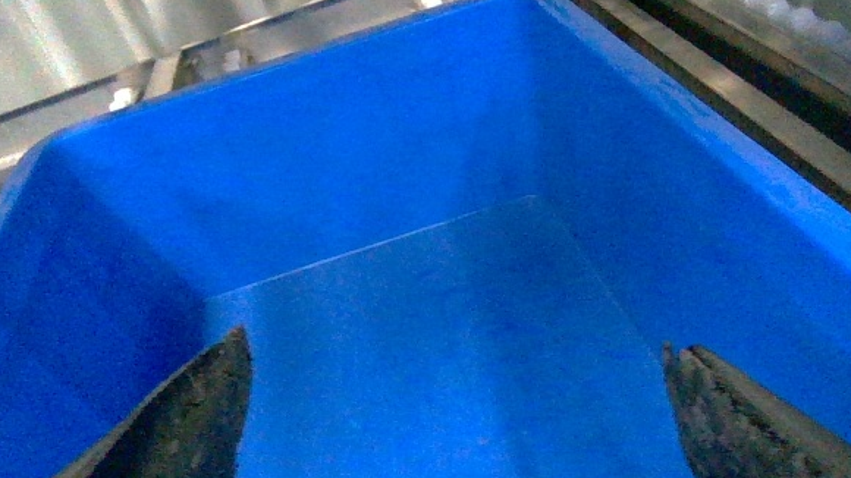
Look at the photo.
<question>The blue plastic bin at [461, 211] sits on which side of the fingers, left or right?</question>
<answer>Right.</answer>
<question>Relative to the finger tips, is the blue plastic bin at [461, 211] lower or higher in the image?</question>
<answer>Higher.</answer>
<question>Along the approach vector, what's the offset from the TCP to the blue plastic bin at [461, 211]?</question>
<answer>~326 millimetres.</answer>
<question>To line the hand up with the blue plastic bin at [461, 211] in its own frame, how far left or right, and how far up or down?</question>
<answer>29 millimetres right and 148 millimetres down.</answer>
